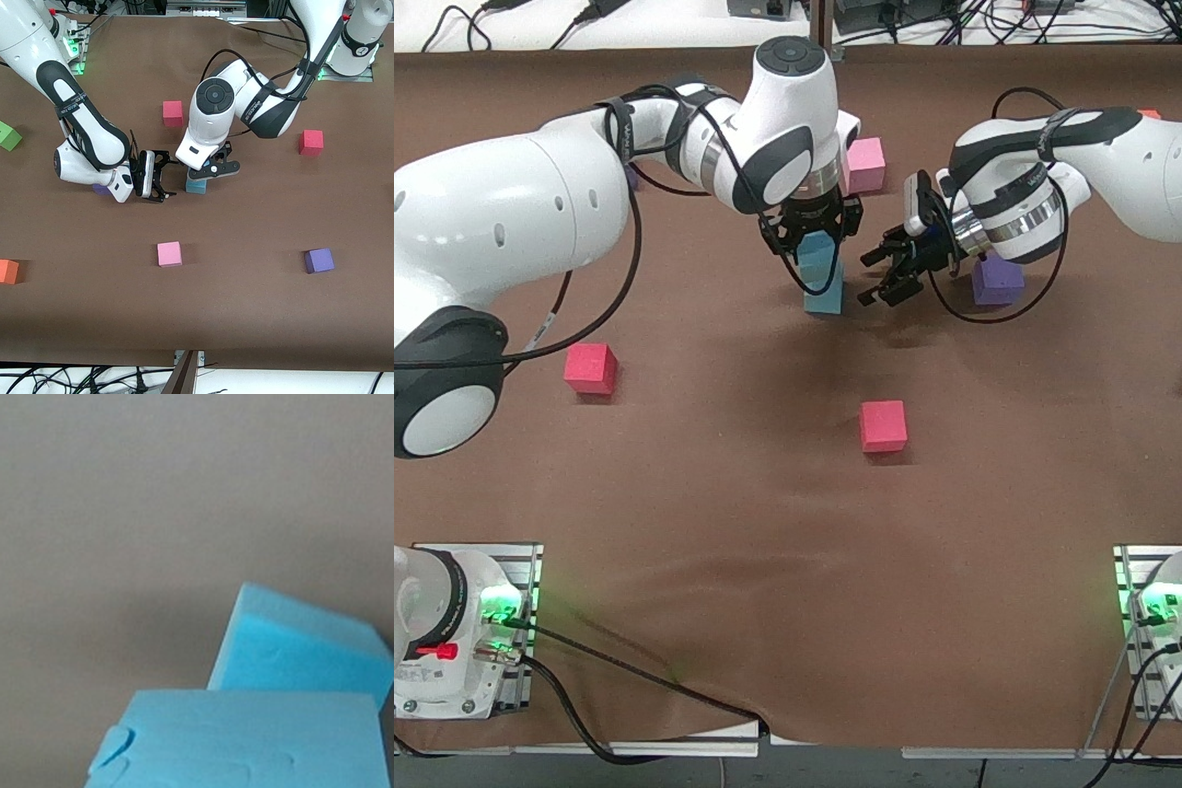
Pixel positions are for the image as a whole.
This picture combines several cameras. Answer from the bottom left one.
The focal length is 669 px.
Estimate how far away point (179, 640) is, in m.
0.282
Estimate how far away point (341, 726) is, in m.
0.161
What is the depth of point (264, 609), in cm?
22.3
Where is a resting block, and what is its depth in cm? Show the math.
Location: (305, 653)
Endpoints: (226, 634), (389, 689)
Size in the image = √((389 - 226)² + (689 - 634)²) = 172 px
Actual size ≈ 5.5 cm
Depth = focal length · actual size / size in the image = 669 · 5.5 / 172 = 21.4 cm
